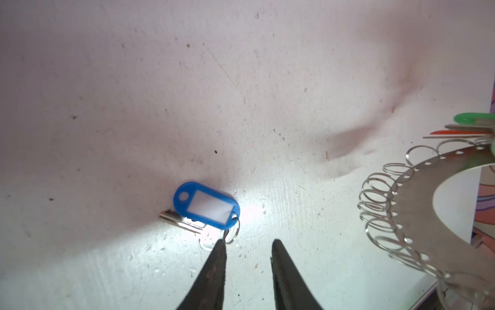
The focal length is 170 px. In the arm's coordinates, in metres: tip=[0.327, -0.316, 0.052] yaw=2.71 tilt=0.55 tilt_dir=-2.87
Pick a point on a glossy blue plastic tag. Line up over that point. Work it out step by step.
Glossy blue plastic tag: pixel (206, 205)
Going straight down, the gripper lands at: (224, 218)
Error right in the picture ≈ -0.013 m
Error up in the picture ≈ 0.013 m
Picture right, in the arm's axes = (cos(yaw), sin(yaw)) = (cos(2.71), sin(2.71)) = (-0.908, 0.418)
Picture up, in the arm's axes = (-sin(yaw), cos(yaw)) = (-0.418, -0.908)
Move = error right · picture right + error up · picture up = -0.013 · (-0.908, 0.418) + 0.013 · (-0.418, -0.908) = (0.006, -0.017) m
New position = tip + move = (0.327, -0.316) + (0.006, -0.017) = (0.333, -0.333) m
Distance to move = √(0.006² + (-0.017)²) = 0.018 m
Already lined up (within 0.02 m)? 0.018 < 0.02, so yes
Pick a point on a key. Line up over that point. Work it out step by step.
Key: pixel (174, 218)
Going straight down, the gripper lands at: (224, 218)
Error right in the picture ≈ -0.035 m
Error up in the picture ≈ 0.007 m
Picture right, in the arm's axes = (cos(yaw), sin(yaw)) = (cos(2.71), sin(2.71)) = (-0.908, 0.418)
Picture up, in the arm's axes = (-sin(yaw), cos(yaw)) = (-0.418, -0.908)
Move = error right · picture right + error up · picture up = -0.035 · (-0.908, 0.418) + 0.007 · (-0.418, -0.908) = (0.029, -0.021) m
New position = tip + move = (0.327, -0.316) + (0.029, -0.021) = (0.356, -0.337) m
Distance to move = √(0.029² + (-0.021)²) = 0.036 m
Already lined up (within 0.02 m)? 0.036 ≥ 0.02, so no
